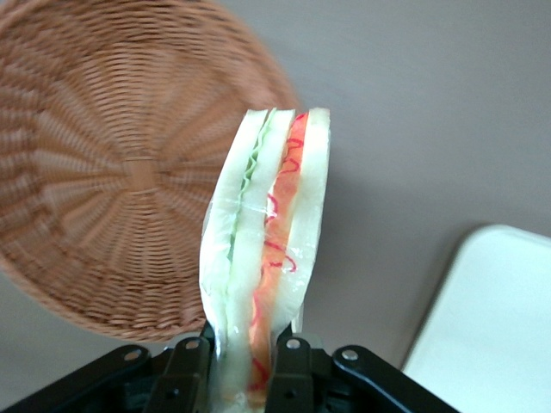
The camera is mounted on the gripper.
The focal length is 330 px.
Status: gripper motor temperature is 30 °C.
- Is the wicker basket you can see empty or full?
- Empty
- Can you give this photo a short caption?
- Gripper holding a wrapped sandwich
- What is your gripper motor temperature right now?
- My gripper motor temperature is 30 °C.
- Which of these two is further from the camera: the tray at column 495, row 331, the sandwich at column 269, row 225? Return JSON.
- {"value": "tray"}
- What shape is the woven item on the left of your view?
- It is round, like a shallow bowl.
